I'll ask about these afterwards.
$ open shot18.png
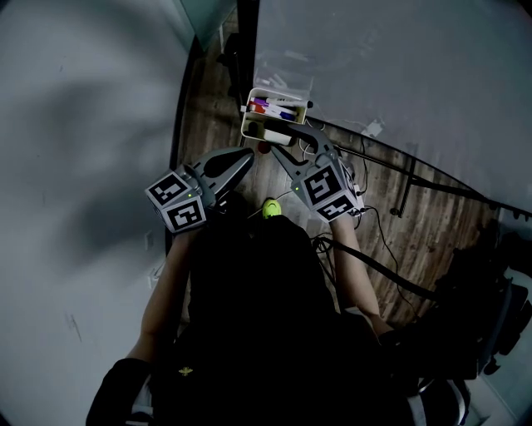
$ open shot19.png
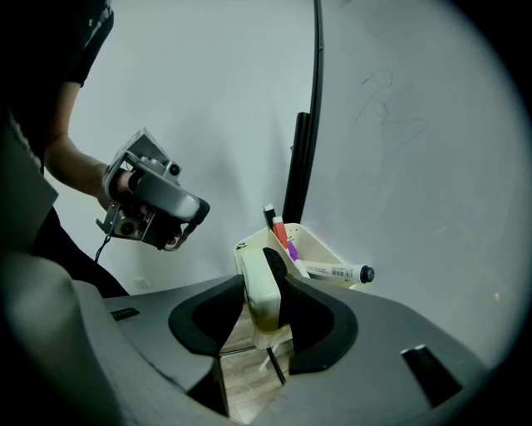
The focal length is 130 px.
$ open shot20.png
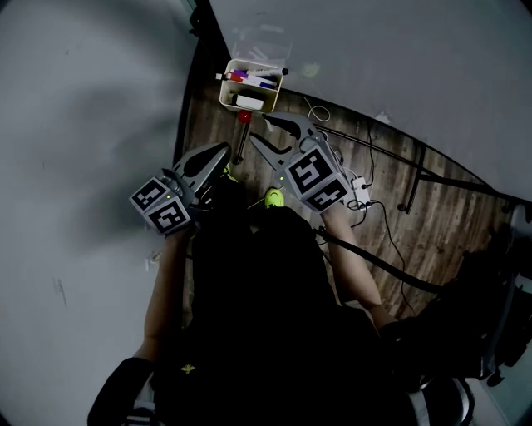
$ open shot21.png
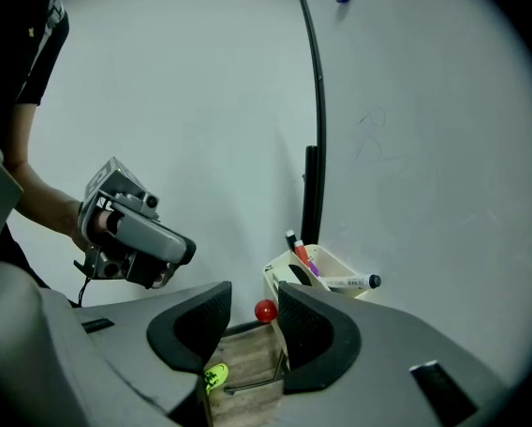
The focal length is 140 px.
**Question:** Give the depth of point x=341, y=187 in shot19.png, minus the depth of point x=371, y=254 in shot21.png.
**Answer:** -0.9 inches.

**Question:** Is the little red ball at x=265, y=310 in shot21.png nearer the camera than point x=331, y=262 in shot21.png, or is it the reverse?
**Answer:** The little red ball at x=265, y=310 in shot21.png.

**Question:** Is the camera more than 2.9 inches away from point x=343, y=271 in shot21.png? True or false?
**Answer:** True.

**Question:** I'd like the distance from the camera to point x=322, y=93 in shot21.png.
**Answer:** Approximately 6.9 inches.

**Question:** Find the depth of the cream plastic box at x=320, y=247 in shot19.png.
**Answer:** Approximately 5.8 inches.

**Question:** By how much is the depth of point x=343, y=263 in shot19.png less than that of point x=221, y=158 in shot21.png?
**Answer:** 18.7 inches.

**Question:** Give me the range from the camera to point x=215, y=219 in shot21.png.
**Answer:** Approximately 25.3 inches.

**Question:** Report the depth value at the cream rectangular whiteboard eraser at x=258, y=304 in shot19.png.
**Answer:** Approximately 3.1 inches.

